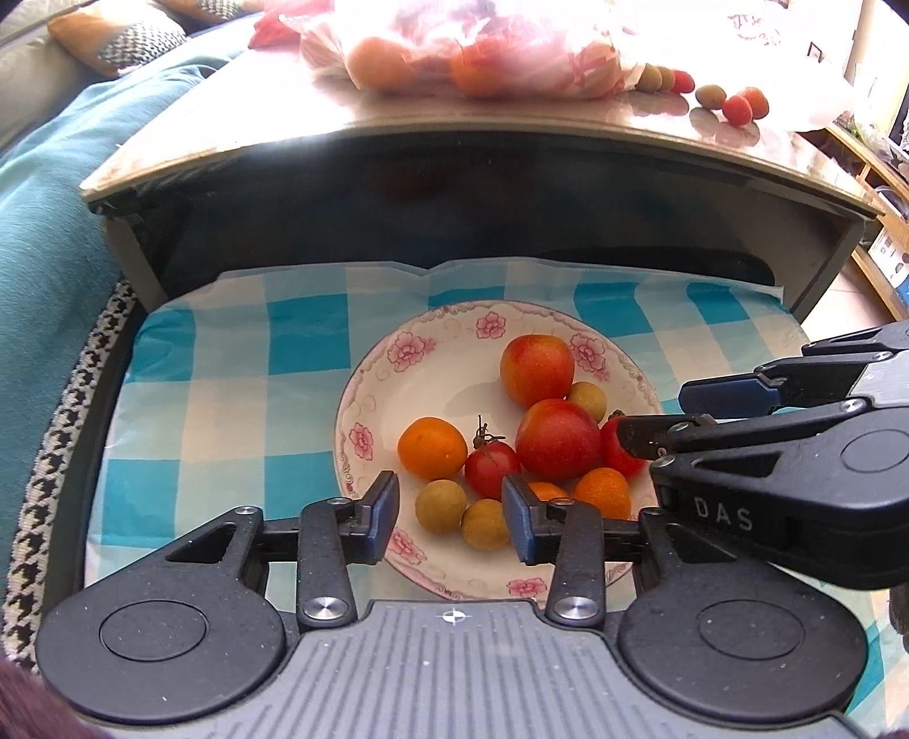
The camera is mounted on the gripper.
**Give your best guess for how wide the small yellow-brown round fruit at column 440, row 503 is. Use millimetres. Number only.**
25

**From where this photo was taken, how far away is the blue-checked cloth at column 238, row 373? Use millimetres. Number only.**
260

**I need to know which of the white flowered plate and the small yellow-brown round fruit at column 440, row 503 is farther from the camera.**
white flowered plate

